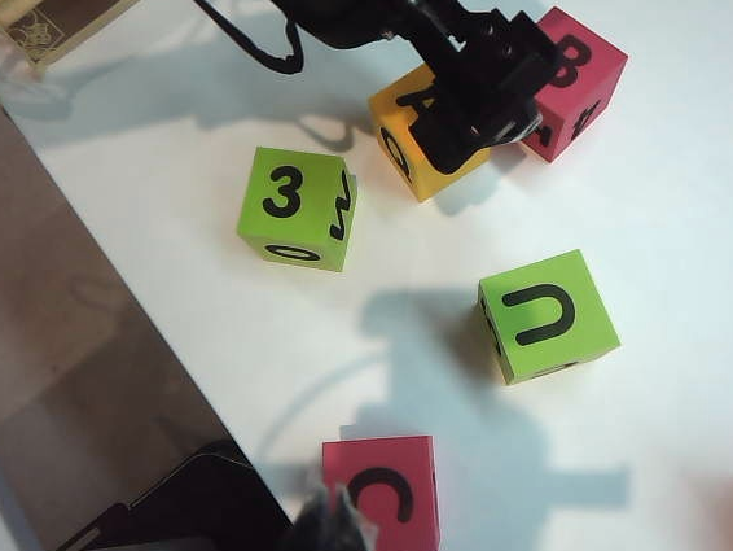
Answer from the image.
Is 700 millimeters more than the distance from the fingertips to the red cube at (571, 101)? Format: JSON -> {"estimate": true}
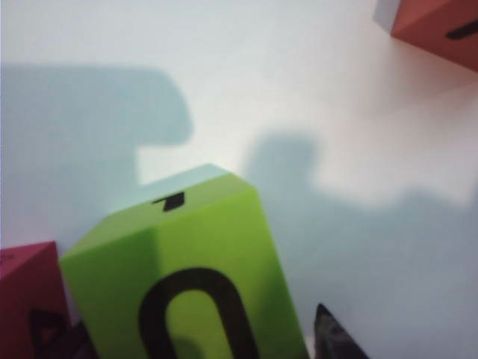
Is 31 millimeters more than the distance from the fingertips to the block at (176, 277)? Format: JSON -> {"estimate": true}
